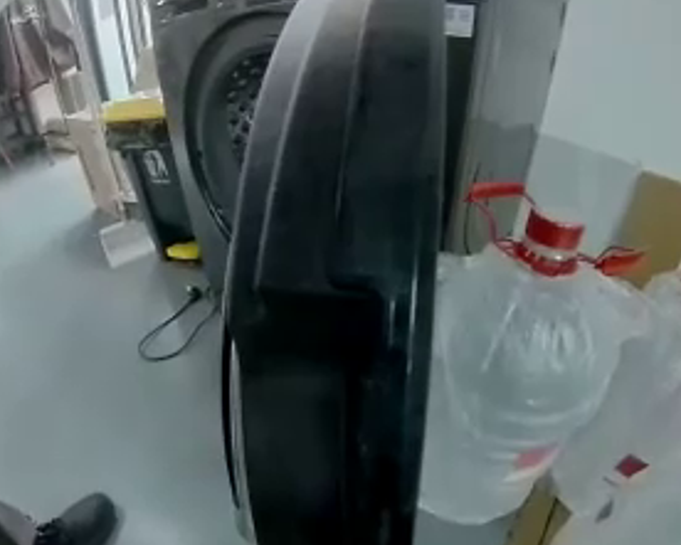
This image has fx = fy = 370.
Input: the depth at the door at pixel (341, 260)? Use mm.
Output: It's roughly 88 millimetres from the lens.
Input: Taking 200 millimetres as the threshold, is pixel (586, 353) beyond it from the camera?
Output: Yes.
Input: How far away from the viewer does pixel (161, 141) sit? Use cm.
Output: 101.5 centimetres from the camera.
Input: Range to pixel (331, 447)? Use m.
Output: Pixel (331, 447) sits about 0.086 metres away.
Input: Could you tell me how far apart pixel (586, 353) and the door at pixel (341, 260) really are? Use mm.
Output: Around 396 millimetres.
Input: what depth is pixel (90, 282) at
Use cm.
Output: Around 128.8 centimetres.
